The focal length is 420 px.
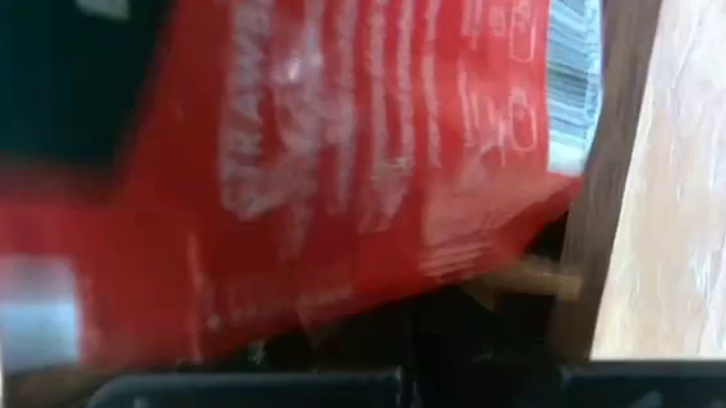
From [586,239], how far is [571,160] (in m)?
0.02

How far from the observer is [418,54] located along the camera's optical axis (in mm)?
86

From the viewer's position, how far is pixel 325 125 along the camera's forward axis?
8.5 centimetres

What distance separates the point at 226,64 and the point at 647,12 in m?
0.09

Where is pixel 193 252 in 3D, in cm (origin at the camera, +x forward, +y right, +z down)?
(9.1, -3.7, 1.1)

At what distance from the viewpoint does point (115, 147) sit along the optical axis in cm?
9.1

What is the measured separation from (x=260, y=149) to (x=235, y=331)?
1.63 inches

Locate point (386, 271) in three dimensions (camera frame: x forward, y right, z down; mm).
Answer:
(93, 5, 15)

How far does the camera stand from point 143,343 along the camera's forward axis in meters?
0.09

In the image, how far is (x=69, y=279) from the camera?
3.68 inches

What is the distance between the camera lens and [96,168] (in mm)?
91

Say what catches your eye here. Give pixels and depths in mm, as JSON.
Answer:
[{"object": "red sachet", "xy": [332, 157], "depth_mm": 87}]

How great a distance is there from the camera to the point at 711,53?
0.09 m

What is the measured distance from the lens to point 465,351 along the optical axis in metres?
0.06
